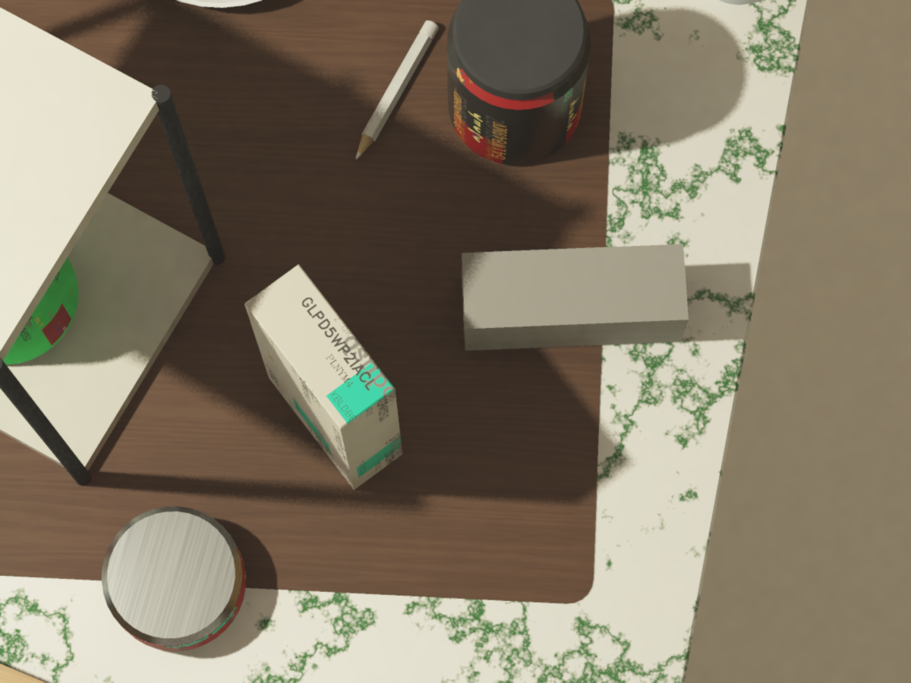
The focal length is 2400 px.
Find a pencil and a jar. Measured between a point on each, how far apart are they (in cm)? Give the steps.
Pencil: pixel (397, 85), depth ≈ 155.0 cm
Jar: pixel (517, 76), depth ≈ 142.3 cm
Difference across the image ≈ 7.5 cm
Depth difference = 155.0 - 142.3 = 12.7 cm
Straight-line distance = sqrt(difference across the image^2 + depth difference^2) = sqrt(7.5^2 + 12.7^2) = 14.7 cm
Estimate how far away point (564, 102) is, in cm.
145.5
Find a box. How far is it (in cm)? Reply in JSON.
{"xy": [326, 376], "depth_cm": 132.6}
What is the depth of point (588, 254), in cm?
147.4
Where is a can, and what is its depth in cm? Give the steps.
Position in the image: (174, 578)
Edges: (137, 516), (209, 641)
Size in pixels = sqrt((209 - 137)^2 + (641 - 516)^2) = 144 px
Physical size ≈ 8.7 cm
Depth = focal length * physical size / size in pixels = 2400 * 8.7 / 144 = 145.0 cm
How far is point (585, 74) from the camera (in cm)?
146.6
